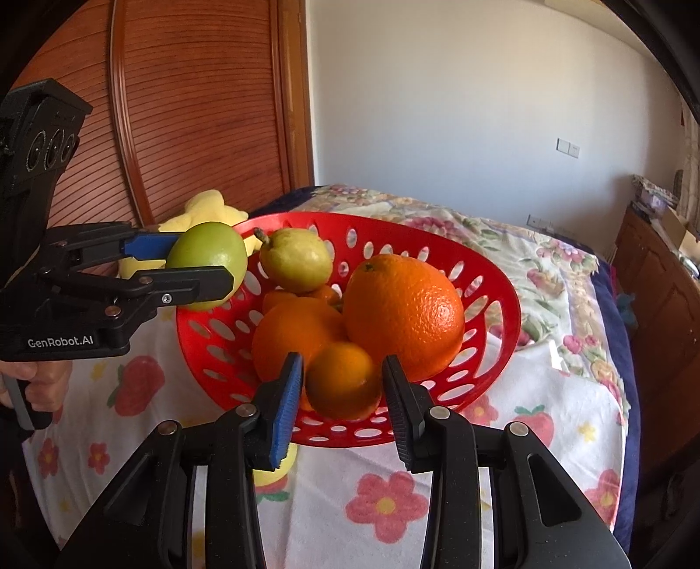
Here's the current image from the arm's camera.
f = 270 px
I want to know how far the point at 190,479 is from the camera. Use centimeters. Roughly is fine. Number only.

6

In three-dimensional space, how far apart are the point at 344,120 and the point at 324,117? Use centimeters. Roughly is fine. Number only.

18

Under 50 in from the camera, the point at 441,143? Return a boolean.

False

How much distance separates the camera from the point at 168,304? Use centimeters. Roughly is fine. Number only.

11

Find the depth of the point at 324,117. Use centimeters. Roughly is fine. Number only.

187

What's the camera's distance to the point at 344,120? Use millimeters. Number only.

1816

